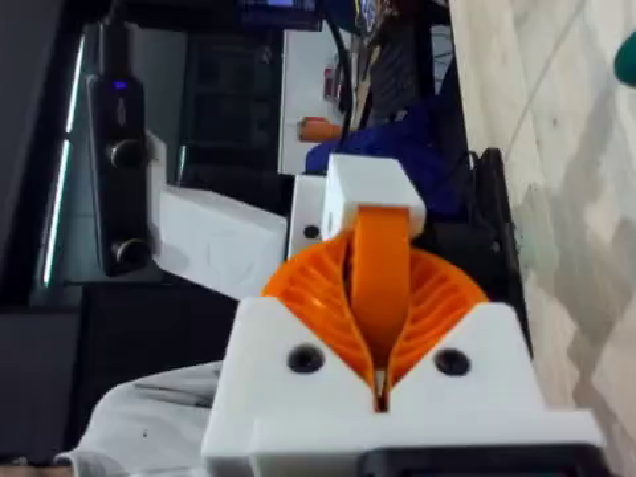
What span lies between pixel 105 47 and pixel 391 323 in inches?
8.61

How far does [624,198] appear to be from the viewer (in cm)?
27.3

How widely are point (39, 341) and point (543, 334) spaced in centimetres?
190.6

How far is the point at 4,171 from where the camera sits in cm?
200.6

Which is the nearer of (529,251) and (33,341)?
(529,251)

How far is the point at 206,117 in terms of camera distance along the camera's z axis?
3300mm

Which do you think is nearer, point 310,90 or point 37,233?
point 37,233

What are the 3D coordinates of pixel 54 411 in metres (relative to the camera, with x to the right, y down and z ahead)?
(-0.903, 0.599, 1.782)

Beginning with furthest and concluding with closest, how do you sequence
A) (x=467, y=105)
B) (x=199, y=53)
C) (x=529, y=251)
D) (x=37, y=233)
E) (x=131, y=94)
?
(x=199, y=53) → (x=37, y=233) → (x=467, y=105) → (x=529, y=251) → (x=131, y=94)

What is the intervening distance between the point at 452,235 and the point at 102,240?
0.271 metres

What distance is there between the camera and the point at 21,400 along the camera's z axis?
1.783m

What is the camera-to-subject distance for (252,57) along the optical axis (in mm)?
3306

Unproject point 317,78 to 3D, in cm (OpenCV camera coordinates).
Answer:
(0.0, -91.6, 277.6)

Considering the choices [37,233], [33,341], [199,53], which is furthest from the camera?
[199,53]

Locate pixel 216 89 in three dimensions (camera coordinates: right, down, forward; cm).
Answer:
(-66.7, -99.5, 329.8)

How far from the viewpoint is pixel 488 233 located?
421 millimetres

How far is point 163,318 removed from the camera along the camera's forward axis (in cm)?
163.9

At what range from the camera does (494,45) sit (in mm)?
471

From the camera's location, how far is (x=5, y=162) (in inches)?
79.38

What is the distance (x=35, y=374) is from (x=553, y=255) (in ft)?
6.308

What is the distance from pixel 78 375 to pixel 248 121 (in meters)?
2.168

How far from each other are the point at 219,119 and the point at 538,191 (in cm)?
313.0

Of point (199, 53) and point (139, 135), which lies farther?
point (199, 53)
